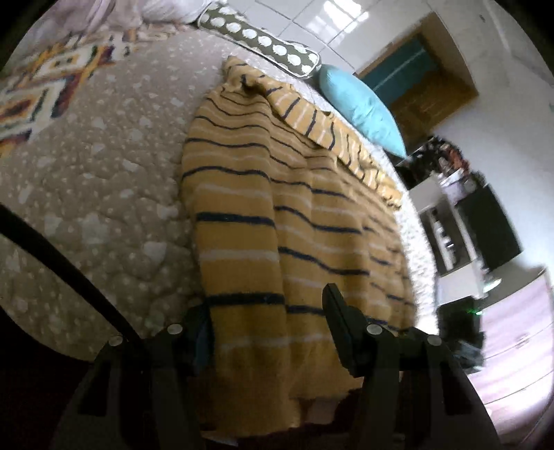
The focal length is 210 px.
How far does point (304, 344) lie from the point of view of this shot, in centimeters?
12.2 cm
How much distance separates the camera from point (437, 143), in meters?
1.743 m
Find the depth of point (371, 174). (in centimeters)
35.1 cm
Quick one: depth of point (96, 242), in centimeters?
8.1 cm
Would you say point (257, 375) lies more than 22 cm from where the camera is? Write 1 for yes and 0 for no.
0
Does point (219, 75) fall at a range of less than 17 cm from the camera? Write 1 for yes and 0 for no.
0
